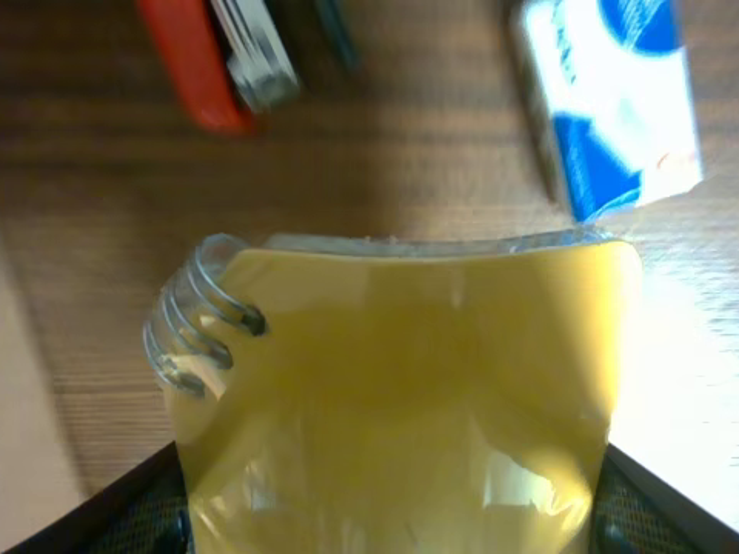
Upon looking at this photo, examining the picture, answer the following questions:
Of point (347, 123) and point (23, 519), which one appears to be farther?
point (23, 519)

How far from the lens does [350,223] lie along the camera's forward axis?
0.138 meters

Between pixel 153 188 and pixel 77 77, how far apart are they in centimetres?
3.1

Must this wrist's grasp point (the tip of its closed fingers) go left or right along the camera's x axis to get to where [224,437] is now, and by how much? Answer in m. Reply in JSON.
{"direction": "left", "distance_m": 0.027}

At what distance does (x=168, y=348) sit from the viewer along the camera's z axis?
78 mm

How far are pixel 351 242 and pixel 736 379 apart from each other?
129 millimetres

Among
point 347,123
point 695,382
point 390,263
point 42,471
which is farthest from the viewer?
point 42,471

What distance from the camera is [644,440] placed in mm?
159

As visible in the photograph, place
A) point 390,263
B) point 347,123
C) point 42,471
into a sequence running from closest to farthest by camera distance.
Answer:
point 390,263
point 347,123
point 42,471

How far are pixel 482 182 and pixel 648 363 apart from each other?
0.078 meters

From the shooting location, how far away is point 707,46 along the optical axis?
0.387 ft

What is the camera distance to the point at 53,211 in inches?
5.50

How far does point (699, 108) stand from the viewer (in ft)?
0.403

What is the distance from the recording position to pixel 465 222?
0.136m

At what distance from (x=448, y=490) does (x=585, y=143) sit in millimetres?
83

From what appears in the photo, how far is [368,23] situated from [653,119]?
0.231 ft

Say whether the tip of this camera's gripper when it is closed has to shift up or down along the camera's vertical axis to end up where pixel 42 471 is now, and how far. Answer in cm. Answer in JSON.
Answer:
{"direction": "down", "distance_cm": 3.0}

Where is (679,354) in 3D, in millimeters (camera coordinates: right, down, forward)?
(95, 24, 147)

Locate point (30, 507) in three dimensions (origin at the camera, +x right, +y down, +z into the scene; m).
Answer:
(-0.116, 0.079, 0.176)

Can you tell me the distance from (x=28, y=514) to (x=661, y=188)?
0.223 metres

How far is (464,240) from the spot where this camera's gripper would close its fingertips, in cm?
6.6

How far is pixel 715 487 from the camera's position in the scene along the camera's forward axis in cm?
16.4

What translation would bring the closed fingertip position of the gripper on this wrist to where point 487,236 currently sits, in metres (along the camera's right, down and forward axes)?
(0.028, -0.046, 0.042)

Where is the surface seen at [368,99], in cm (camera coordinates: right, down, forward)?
(0.0, -4.5, 12.6)

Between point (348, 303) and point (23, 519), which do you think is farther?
point (23, 519)

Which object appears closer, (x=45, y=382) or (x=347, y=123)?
(x=347, y=123)

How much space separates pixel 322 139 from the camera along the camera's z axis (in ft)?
0.426
